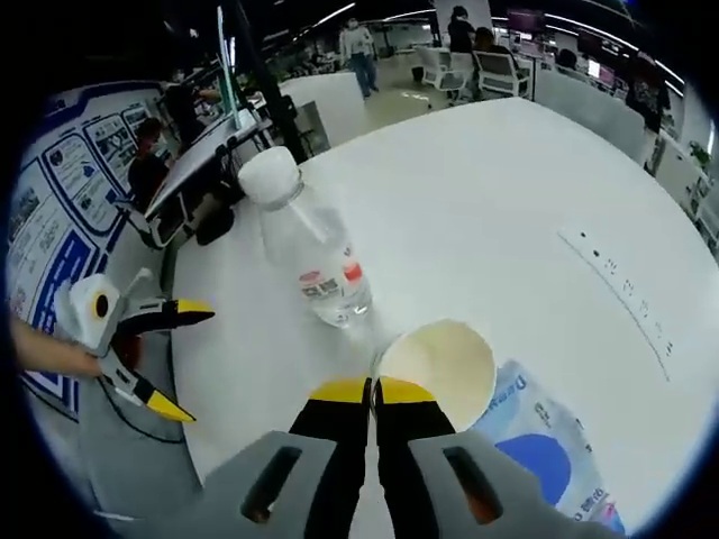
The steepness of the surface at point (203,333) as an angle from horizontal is 0 degrees.
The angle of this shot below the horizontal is 53 degrees.
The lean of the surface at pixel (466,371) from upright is 65 degrees.
